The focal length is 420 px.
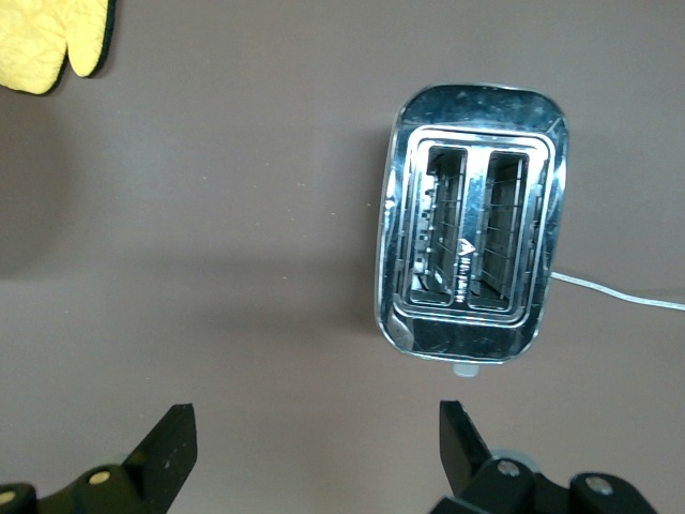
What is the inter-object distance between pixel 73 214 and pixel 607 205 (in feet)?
2.370

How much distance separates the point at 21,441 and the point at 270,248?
500mm

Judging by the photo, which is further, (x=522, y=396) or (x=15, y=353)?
(x=15, y=353)

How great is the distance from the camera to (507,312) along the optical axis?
371 mm

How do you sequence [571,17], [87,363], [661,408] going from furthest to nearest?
1. [87,363]
2. [661,408]
3. [571,17]

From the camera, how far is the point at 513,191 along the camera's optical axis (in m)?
0.387

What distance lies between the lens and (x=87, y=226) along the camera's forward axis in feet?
1.915

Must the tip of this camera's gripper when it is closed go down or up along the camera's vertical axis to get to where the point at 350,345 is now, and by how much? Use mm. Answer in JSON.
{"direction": "down", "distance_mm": 60}

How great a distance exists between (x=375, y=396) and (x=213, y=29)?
53.9 cm

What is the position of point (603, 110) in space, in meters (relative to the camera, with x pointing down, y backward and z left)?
(-0.184, -0.510, -0.321)

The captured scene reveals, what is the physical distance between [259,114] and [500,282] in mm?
368

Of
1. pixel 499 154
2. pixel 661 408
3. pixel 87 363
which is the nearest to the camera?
pixel 499 154

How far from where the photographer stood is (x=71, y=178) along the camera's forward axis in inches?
22.70

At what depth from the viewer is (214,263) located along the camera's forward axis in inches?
22.65

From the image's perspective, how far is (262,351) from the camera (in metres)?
0.586

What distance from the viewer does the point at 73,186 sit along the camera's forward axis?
1.896 ft

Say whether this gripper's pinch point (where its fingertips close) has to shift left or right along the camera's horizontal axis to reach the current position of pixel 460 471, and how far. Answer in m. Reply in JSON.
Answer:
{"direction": "right", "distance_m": 0.045}

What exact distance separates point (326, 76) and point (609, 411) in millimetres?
584

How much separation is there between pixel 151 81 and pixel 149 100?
2.4 centimetres

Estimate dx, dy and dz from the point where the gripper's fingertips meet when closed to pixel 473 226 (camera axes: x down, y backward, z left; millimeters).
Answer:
(-88, -200, -124)

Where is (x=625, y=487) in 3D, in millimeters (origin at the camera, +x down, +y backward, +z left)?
(52, -94, -64)

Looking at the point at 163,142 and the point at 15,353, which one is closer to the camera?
the point at 163,142

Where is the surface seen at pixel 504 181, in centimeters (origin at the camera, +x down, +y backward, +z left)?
(-7.7, -41.3, -16.0)

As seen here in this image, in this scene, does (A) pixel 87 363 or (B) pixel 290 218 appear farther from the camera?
(A) pixel 87 363

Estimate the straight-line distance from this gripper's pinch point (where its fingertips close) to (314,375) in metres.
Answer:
0.434

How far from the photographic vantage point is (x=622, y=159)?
0.514 meters

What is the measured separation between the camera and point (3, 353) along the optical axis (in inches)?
24.39
